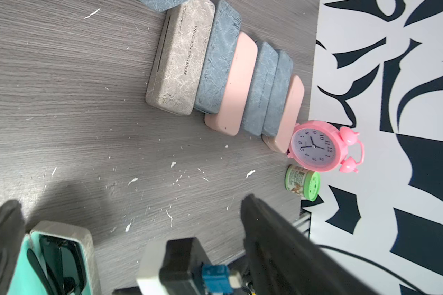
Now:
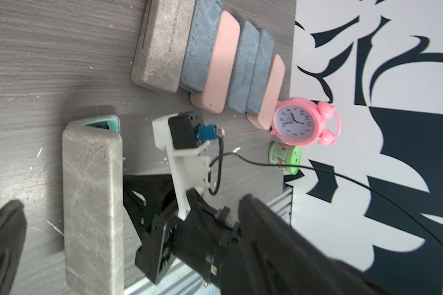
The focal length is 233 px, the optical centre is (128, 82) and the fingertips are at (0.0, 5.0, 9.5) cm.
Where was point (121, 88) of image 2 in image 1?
[136, 109]
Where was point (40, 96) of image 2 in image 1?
[57, 117]
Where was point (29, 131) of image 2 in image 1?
[45, 150]
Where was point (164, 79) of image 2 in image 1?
[179, 101]
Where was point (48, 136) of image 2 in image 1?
[62, 156]
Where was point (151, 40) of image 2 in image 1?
[167, 63]
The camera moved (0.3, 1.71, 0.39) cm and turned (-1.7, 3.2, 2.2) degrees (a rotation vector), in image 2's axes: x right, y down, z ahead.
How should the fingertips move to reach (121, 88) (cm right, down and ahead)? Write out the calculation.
In image 1: (136, 109)
Lens distortion: small, but non-square pixels can throw off triangulation
Depth ≈ 30.8 cm
Right of the camera = (x − centre x) × depth ÷ focal length = (121 − 128) × 30.8 ÷ 233 = -0.9 cm
Down from the camera = (y − centre y) × depth ÷ focal length = (88 − 82) × 30.8 ÷ 233 = 0.8 cm
Offset = (right, down, depth) − fingertips = (-0.9, 0.8, 30.8) − (0.0, 5.0, 9.5) = (-0.9, -4.2, 21.3) cm
Between the fingers? no
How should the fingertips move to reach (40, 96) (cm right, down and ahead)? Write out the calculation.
In image 1: (57, 117)
Lens distortion: small, but non-square pixels can throw off triangulation
Depth ≈ 24.7 cm
Right of the camera = (x − centre x) × depth ÷ focal length = (40 − 128) × 24.7 ÷ 233 = -9.3 cm
Down from the camera = (y − centre y) × depth ÷ focal length = (96 − 82) × 24.7 ÷ 233 = 1.5 cm
Offset = (right, down, depth) − fingertips = (-9.3, 1.5, 24.7) − (0.0, 5.0, 9.5) = (-9.3, -3.5, 15.2) cm
Between the fingers? no
